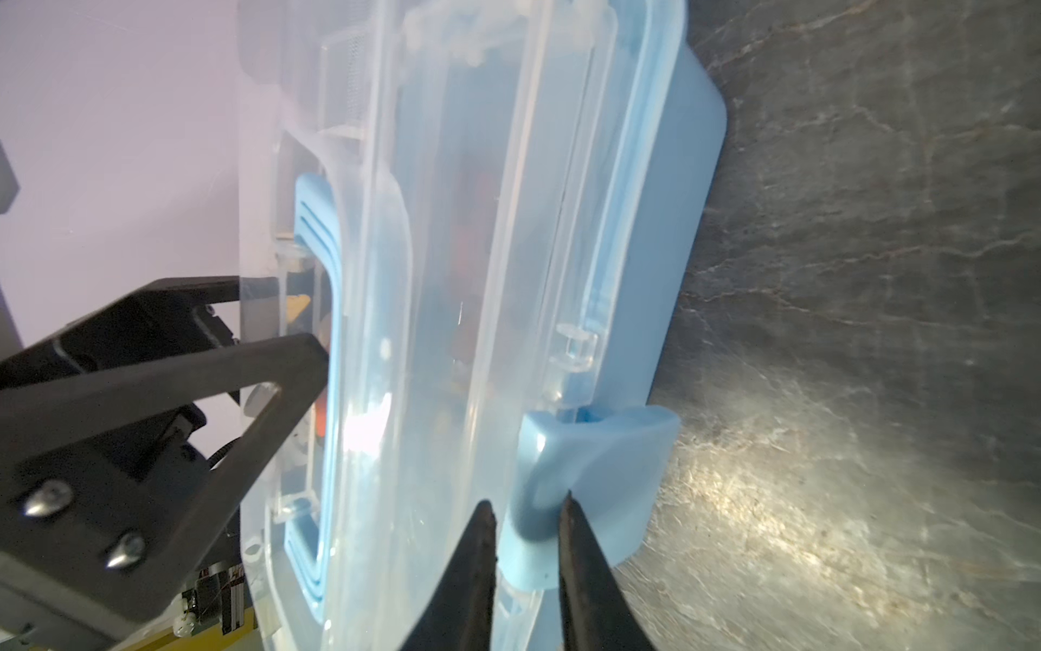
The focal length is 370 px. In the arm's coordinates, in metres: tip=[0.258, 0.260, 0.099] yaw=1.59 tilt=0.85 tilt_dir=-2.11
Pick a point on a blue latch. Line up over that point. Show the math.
Blue latch: pixel (603, 474)
Going straight down, the gripper lands at: (523, 526)
Gap right in the picture ≈ 0.013 m
Gap up in the picture ≈ 0.013 m
Picture right, in the arm's axes = (cos(yaw), sin(yaw)) = (cos(1.59), sin(1.59)) = (-0.019, 1.000)
Picture up, in the arm's axes = (-sin(yaw), cos(yaw)) = (-1.000, -0.019)
Move = gap right × picture right + gap up × picture up = 0.013 × (-0.019, 1.000) + 0.013 × (-1.000, -0.019) = (-0.013, 0.013) m
Target = tip + move = (0.258, 0.260) + (-0.013, 0.013) = (0.245, 0.273) m
Length of the move = √((-0.013)² + 0.013²) = 0.018 m
Already lined up (within 0.02 m)? 0.018 < 0.02, so yes
